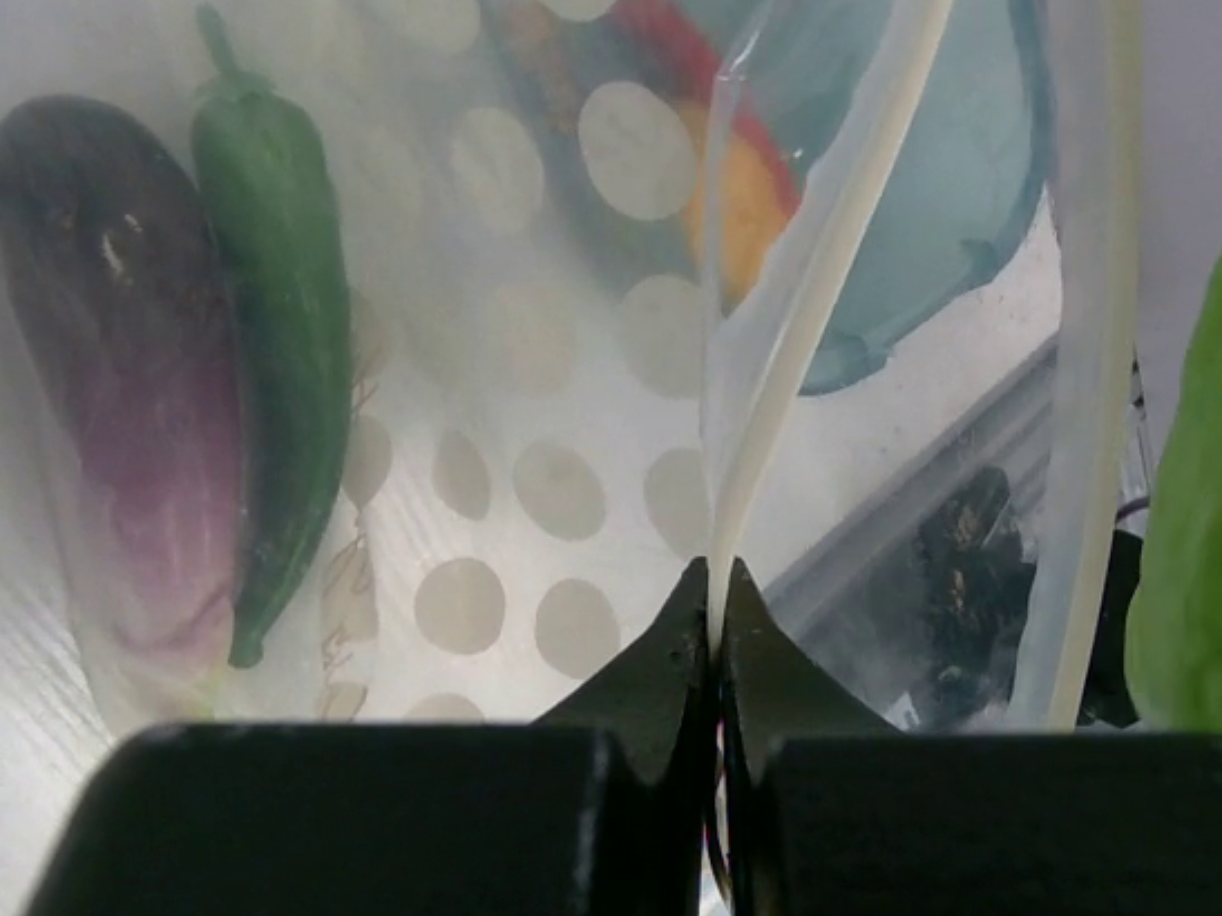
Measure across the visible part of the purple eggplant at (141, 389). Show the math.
True size ≈ 16.6 cm
Edges: (73, 97), (208, 669)
Size in the image = sqrt((208 - 73)^2 + (669 - 97)^2) = 588 px
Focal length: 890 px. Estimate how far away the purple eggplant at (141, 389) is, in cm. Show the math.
Distance from the camera = focal length * true size / size in the image = 890 * 16.6 / 588 = 25.1 cm
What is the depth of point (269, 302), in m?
0.275
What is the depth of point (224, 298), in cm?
26.7
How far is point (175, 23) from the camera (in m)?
0.246
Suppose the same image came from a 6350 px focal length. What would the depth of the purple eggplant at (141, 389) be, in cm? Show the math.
Distance from the camera = focal length * true size / size in the image = 6350 * 16.6 / 588 = 179.3 cm
